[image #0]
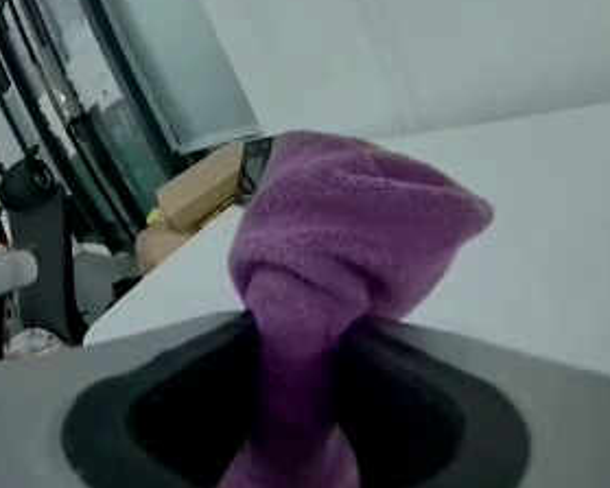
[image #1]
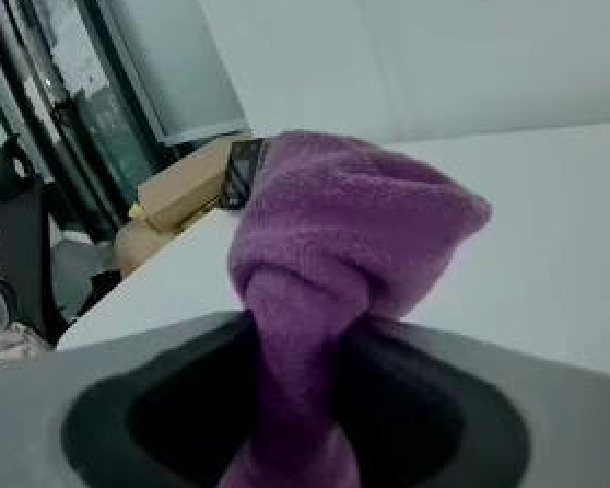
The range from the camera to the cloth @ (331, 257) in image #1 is 0.09m.
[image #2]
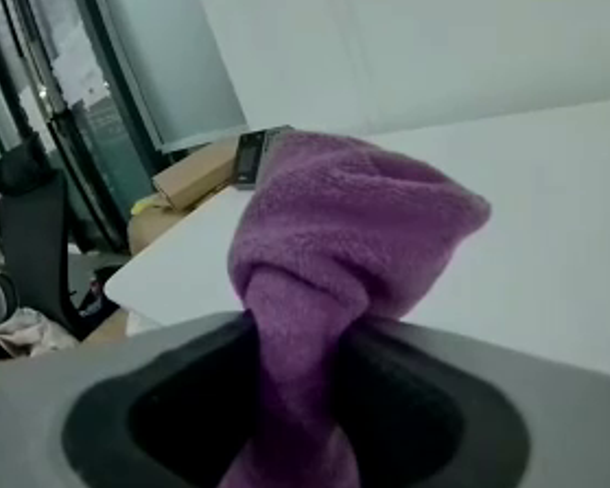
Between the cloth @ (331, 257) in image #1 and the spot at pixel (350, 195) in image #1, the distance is 0.02m.
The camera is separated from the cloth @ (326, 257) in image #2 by 0.10m.
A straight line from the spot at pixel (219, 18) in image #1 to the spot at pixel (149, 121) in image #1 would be 1.07m long.
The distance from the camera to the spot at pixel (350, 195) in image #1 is 0.09m.
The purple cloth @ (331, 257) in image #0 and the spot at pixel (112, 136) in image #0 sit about 2.28m from each other.
